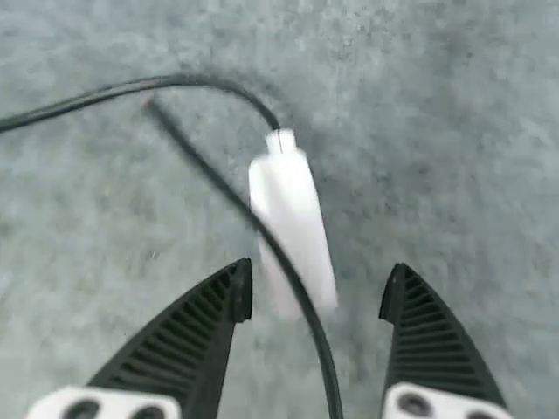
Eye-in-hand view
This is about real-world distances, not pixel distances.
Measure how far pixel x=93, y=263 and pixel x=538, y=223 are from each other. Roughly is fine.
About 18 centimeters, straight-line.

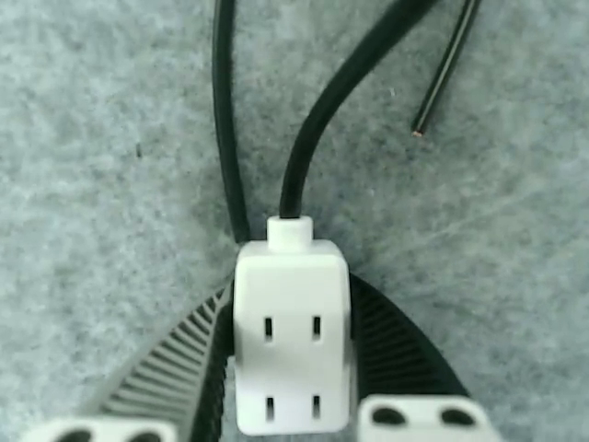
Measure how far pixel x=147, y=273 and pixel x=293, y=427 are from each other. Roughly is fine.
About 6 centimeters, straight-line.

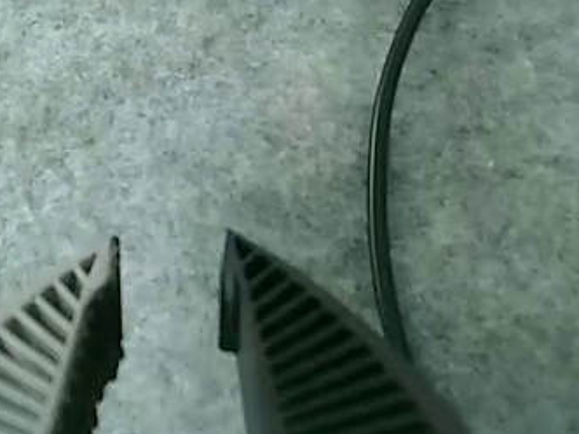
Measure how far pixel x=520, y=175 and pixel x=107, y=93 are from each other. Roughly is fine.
About 10 centimeters, straight-line.

